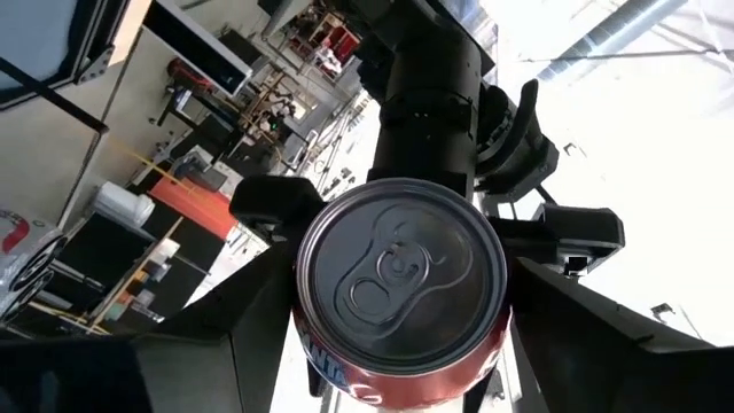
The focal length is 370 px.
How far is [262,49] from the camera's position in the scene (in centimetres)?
479.9

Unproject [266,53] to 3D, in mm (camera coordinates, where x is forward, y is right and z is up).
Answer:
(4820, -1365, 2039)

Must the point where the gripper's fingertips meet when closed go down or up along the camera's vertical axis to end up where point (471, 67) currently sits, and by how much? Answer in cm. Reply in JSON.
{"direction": "up", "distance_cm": 10.5}

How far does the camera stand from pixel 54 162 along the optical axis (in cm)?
262.4

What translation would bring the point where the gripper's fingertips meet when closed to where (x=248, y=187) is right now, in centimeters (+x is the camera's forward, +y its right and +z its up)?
(7.3, -7.1, 2.9)

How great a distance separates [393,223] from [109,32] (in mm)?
640

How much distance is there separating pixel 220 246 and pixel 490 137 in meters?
4.277

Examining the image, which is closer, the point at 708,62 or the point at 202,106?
the point at 708,62

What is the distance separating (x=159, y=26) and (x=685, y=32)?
11.153 ft

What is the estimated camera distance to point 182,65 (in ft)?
10.965

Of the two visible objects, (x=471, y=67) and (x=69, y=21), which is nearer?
(x=471, y=67)

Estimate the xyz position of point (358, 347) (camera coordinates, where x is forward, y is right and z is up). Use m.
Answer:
(0.089, -0.003, -0.033)

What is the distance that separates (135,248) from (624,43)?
172.19 inches

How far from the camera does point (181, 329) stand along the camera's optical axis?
61 millimetres

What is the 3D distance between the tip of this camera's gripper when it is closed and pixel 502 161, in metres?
0.165

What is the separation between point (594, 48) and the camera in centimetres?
288.7

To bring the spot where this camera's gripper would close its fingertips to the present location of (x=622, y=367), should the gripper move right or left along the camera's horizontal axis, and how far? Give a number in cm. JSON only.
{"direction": "right", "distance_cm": 3.2}

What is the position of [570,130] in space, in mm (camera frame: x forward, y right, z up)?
(3006, 1630, 646)

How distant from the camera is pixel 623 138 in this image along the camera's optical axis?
266.7 centimetres

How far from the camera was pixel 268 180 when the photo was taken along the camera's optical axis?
18.4cm

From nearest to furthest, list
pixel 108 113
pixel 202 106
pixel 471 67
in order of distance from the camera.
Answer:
pixel 471 67 < pixel 108 113 < pixel 202 106

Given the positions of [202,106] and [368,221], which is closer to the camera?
[368,221]

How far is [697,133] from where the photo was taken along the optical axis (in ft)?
7.612

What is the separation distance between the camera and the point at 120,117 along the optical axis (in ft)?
10.288

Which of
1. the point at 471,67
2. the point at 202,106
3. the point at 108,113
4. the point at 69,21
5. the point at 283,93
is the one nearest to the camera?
the point at 471,67

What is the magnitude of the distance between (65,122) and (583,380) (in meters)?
3.173

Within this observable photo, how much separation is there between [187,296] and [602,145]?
396.9cm
